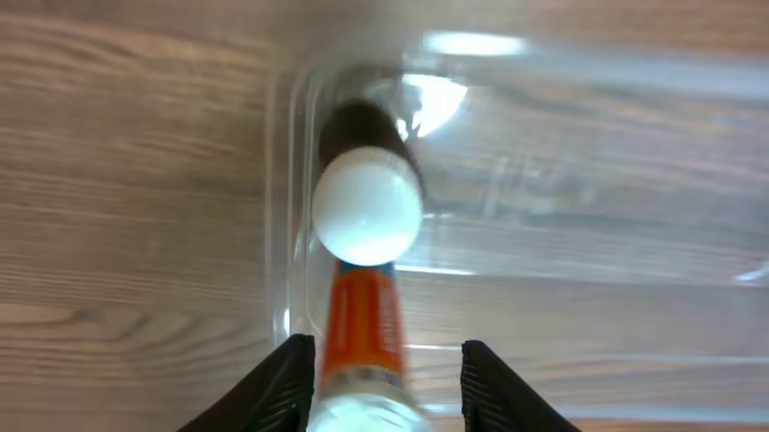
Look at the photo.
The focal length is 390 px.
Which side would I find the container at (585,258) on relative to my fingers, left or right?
Right
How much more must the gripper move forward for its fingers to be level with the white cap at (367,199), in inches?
0.7 inches
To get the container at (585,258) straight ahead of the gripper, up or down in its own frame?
Down
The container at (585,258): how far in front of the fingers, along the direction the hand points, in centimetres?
13.5 centimetres
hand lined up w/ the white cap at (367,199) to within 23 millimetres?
No
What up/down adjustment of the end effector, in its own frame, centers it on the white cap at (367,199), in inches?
Up 1.3 inches
